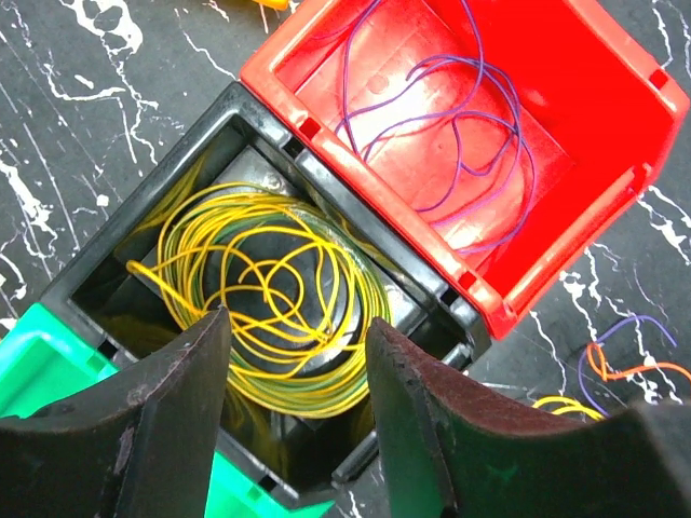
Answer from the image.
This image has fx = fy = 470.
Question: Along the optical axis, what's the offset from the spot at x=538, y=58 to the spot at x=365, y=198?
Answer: -4.2 cm.

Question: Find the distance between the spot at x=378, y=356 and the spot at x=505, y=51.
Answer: 19.1 cm.

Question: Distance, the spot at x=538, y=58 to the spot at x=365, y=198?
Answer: 11.8 cm.

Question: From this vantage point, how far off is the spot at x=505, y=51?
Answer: 24.3 cm.

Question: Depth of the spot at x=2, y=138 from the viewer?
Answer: 23.8 cm.

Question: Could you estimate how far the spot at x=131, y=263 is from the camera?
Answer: 22.6 cm.

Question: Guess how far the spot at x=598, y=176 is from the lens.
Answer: 25.5 cm.

